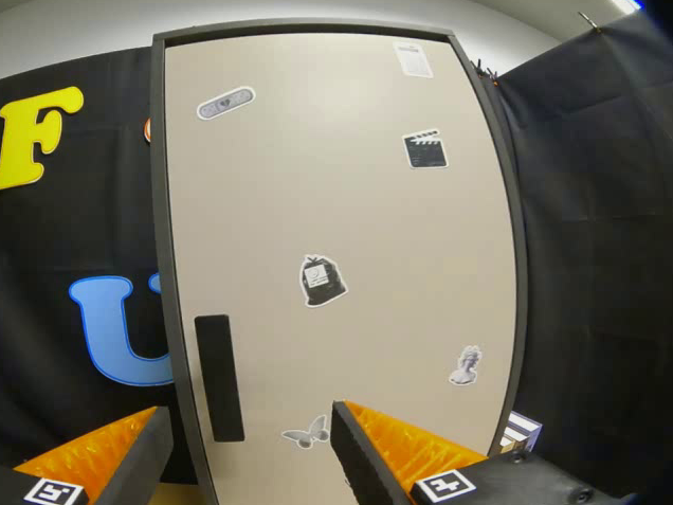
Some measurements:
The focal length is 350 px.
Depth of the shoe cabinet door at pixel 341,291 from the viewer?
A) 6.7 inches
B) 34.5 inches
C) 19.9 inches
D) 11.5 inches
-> D
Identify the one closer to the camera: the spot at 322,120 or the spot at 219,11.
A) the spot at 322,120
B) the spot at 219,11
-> A
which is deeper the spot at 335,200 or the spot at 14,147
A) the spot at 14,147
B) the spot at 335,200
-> A
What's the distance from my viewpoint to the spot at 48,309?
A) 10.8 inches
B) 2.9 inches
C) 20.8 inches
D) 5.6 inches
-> C
